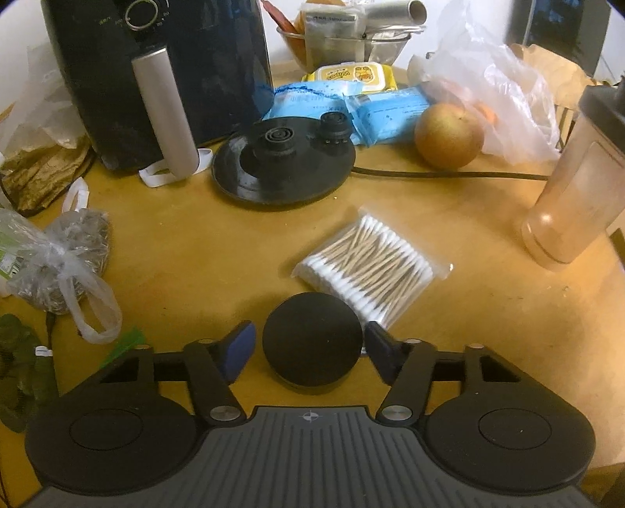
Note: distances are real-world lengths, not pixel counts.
Straight-line distance, point (221, 179) to point (334, 166): 11.2 centimetres.
From where the picture was taken, point (307, 157) is about 27.6 centimetres away.
From the lens, point (221, 179) is about 27.1 centimetres away.
